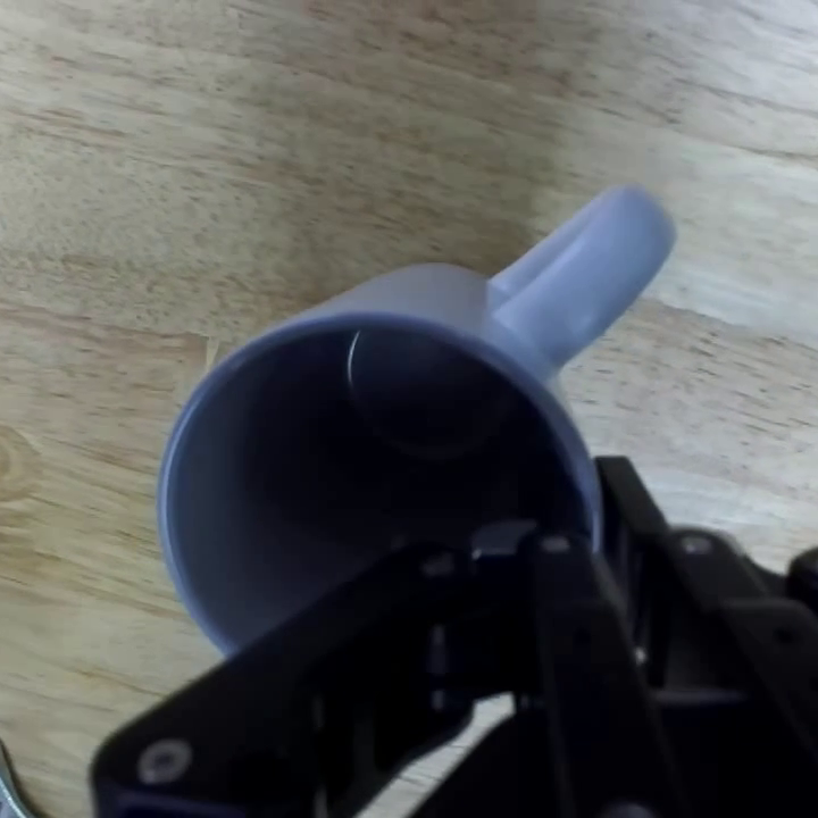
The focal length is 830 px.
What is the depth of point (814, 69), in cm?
24.6
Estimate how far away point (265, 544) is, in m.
0.20
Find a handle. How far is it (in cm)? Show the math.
Location: (566, 291)
Endpoints: (554, 231), (619, 316)
Size in pixels = √((619 - 554)² + (316 - 231)²) = 107 px
True size ≈ 2.4 cm
Distance = focal length × true size / size in pixels = 830 × 2.4 / 107 = 18.6 cm
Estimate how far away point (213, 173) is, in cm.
26.6
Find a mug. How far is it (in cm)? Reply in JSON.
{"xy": [378, 435], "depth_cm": 28.1}
